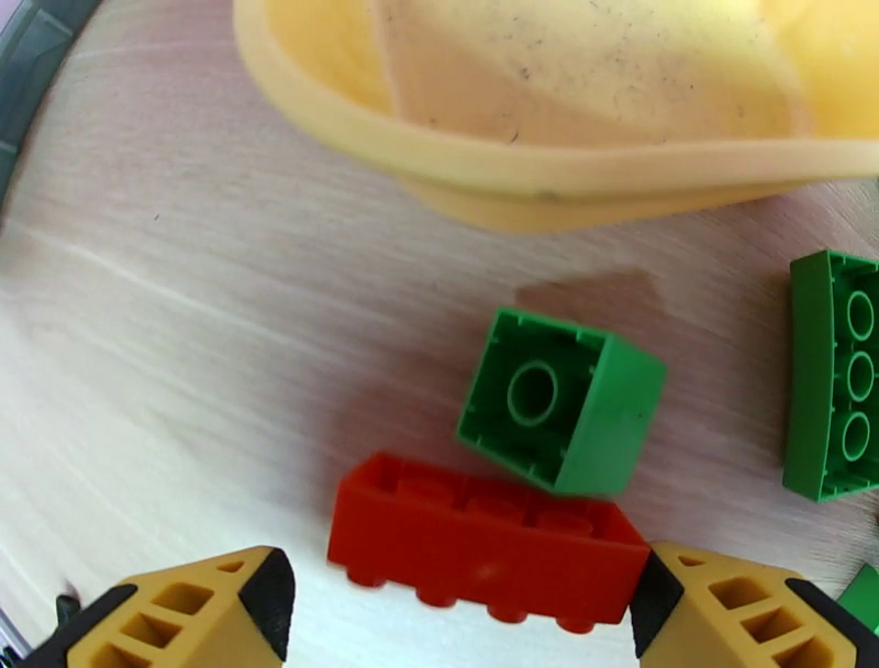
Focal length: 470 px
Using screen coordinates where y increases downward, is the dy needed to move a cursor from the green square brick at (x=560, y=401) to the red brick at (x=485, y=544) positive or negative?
positive
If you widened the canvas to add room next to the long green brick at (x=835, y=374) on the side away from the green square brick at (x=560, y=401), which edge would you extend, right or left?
right
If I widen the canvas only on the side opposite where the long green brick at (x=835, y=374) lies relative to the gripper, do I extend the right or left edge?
left
